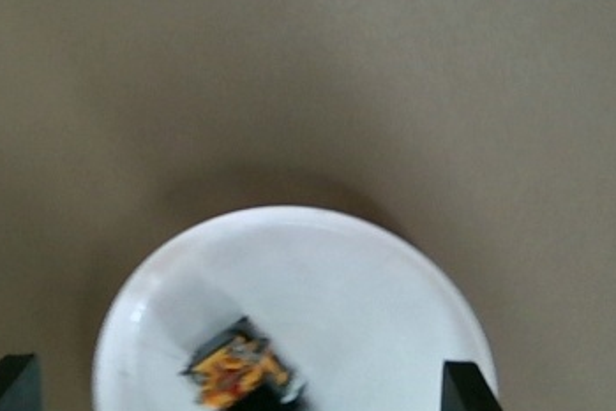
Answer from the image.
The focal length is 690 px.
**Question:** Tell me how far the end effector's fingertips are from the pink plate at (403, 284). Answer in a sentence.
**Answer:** The straight-line distance between the gripper tips and the pink plate is 160 mm.

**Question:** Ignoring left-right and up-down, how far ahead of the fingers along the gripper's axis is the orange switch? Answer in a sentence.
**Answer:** Measured along the approach axis, the fingertips are short of the orange switch by 126 mm.

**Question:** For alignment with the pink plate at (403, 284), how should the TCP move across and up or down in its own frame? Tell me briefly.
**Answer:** It's 63 mm to the right and 29 mm down.

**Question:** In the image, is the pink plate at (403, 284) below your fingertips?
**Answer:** No.

